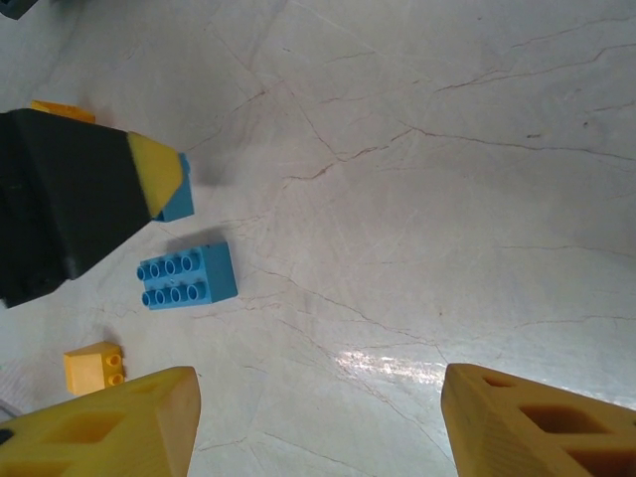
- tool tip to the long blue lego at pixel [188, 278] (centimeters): 14
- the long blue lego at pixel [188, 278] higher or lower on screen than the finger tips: higher
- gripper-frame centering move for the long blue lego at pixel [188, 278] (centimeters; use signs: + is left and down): [7, 4]
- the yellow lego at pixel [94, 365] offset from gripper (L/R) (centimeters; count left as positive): 17
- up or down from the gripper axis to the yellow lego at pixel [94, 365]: down
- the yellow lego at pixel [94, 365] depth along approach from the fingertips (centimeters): 16
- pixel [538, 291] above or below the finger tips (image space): above
